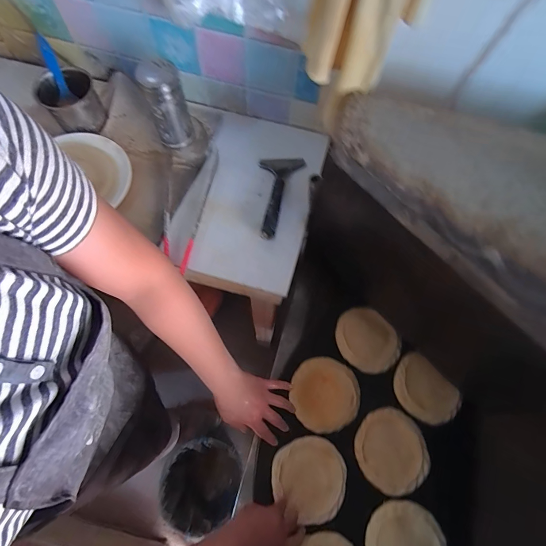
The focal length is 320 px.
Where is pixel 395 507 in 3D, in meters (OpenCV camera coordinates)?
(0.215, 0.410, 0.563)

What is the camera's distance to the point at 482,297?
0.380 m

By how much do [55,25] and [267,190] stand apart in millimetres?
592

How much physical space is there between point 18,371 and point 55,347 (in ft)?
0.110

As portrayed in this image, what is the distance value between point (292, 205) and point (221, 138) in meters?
0.238

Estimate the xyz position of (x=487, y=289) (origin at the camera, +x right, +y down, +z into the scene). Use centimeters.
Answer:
(25.2, 1.9, 37.7)

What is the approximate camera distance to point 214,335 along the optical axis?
1.474ft

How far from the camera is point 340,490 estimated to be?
1.864 feet

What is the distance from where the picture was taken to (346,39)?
0.498 m

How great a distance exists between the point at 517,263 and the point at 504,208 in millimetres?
77

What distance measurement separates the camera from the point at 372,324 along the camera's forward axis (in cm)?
64.1

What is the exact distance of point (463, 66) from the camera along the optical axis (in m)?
0.555

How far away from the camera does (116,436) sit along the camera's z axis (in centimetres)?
56.3

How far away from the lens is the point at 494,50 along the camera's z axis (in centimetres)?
51.8

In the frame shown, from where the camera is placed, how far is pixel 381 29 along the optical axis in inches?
17.73

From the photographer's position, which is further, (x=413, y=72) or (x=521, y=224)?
(x=413, y=72)

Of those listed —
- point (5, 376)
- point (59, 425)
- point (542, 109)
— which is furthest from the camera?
point (542, 109)

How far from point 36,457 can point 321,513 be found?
0.498 metres

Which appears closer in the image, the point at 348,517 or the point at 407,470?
the point at 407,470

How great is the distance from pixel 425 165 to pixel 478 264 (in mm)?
154

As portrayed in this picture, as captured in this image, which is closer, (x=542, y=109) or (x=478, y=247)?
(x=478, y=247)

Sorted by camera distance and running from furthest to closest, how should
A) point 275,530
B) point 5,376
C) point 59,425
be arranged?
point 275,530
point 59,425
point 5,376

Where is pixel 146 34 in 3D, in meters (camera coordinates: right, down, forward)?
(-0.264, -0.495, 0.668)
